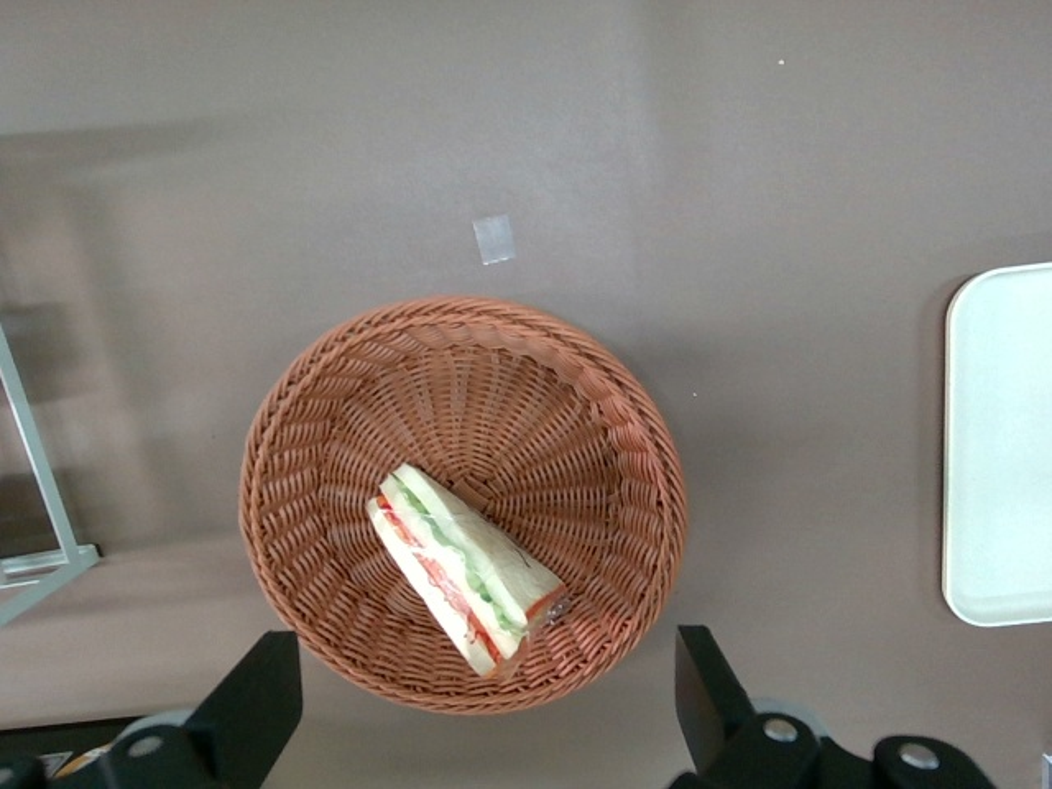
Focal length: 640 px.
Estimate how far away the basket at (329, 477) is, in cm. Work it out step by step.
Real size: about 29.8 cm
Opposite edges: (239, 506), (684, 506)
Size in the image = 684 - 239 = 445 px
Distance = focal length * real size / size in the image = 640 * 29.8 / 445 = 42.9 cm
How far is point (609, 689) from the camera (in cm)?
51.0
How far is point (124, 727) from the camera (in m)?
0.52
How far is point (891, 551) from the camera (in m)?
0.47
